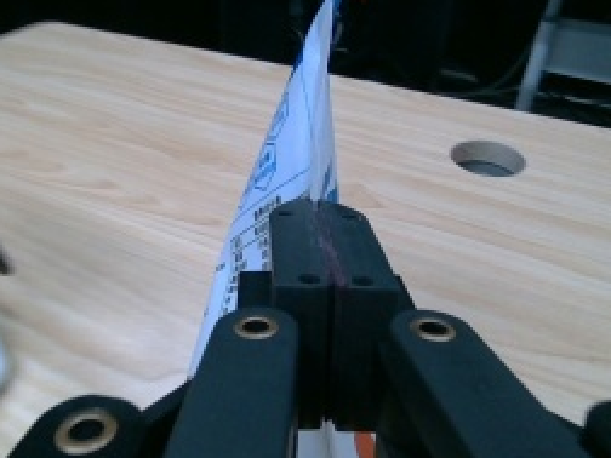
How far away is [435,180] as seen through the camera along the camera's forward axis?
13.82 inches

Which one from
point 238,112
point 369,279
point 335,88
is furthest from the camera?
point 335,88

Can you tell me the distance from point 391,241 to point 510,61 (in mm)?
1703

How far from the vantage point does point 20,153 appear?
37.5 centimetres

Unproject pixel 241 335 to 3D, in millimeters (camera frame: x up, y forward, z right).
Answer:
(-14, 70, -9)

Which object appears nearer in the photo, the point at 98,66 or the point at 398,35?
the point at 98,66

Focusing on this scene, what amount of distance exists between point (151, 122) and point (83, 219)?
127mm

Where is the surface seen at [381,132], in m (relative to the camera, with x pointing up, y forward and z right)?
(0.073, 0.402, 0.057)

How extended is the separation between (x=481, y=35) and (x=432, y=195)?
1690 mm

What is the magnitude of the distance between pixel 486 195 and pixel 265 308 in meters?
0.289

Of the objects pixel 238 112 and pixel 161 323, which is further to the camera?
pixel 238 112

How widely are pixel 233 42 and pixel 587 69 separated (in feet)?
3.107

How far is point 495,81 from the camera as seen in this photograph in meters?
1.841

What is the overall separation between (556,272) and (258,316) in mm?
250

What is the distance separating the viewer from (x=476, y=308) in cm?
26.2

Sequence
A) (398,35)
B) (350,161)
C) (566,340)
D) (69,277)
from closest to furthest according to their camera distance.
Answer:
(566,340), (69,277), (350,161), (398,35)

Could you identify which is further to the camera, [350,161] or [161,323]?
[350,161]

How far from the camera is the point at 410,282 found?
27.6 centimetres

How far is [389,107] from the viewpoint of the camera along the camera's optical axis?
43.4cm

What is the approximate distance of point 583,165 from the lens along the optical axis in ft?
1.200

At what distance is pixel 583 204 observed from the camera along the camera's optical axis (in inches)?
13.03

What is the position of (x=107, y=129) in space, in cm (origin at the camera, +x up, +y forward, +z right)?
(7.9, 40.7, -15.7)

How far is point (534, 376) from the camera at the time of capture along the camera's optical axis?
23.1cm
